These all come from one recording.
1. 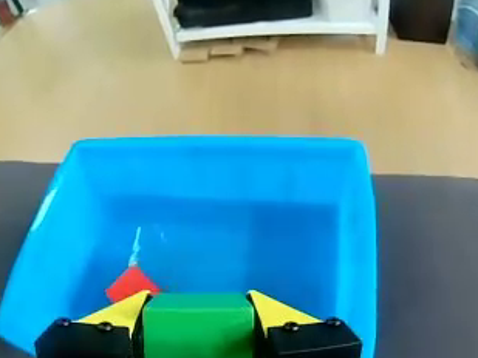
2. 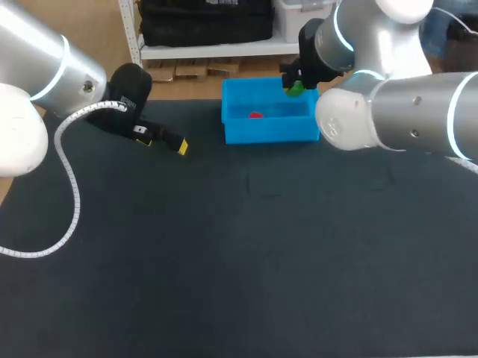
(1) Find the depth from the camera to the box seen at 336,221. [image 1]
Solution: Approx. 24.5 centimeters
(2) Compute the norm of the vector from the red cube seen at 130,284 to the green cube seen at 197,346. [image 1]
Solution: Approx. 13.7 centimeters
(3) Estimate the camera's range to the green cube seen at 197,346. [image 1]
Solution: Approx. 8.8 centimeters
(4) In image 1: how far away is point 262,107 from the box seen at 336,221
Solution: Approx. 116.9 centimeters
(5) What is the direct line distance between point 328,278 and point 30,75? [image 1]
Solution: Approx. 252.3 centimeters
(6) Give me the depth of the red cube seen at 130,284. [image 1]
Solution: Approx. 20.8 centimeters
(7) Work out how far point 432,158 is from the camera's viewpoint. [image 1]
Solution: Approx. 107.2 centimeters
